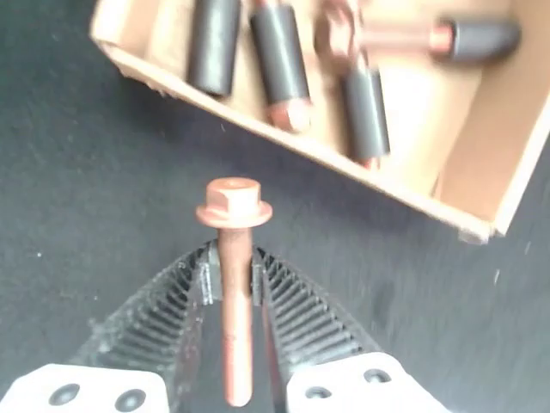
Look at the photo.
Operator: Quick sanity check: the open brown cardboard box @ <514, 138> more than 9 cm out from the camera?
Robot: yes
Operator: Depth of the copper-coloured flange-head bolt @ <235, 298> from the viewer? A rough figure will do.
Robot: 13 cm
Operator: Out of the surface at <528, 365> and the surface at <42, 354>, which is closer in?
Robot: the surface at <42, 354>
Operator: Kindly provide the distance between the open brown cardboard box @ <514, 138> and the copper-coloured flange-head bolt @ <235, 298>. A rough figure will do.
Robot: 13 cm
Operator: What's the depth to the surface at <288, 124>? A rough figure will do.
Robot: 17 cm
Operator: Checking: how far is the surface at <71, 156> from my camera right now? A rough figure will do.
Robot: 16 cm
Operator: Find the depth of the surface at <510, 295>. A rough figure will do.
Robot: 19 cm
